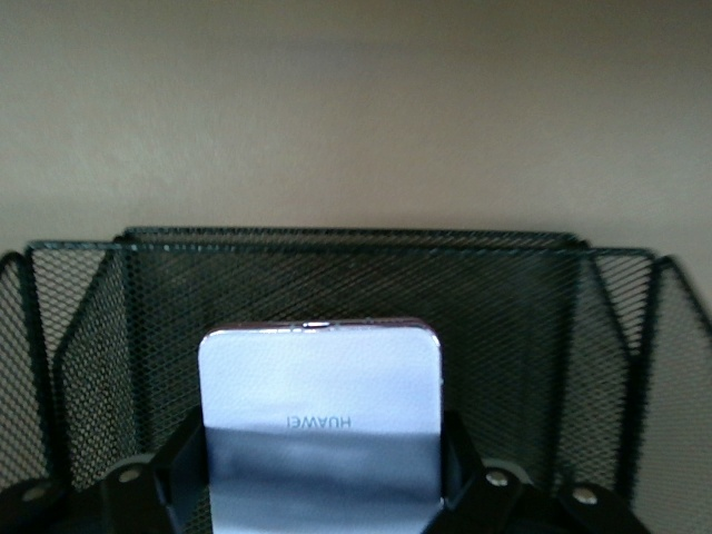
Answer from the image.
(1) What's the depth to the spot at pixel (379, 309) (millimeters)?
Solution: 234 mm
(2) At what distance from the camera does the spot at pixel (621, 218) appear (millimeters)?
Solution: 232 mm
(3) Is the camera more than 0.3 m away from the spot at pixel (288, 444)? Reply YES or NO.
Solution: NO
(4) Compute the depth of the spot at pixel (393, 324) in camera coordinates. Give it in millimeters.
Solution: 136 mm
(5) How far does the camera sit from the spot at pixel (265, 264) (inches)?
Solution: 8.9 in
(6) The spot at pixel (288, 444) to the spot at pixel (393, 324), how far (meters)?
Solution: 0.050 m
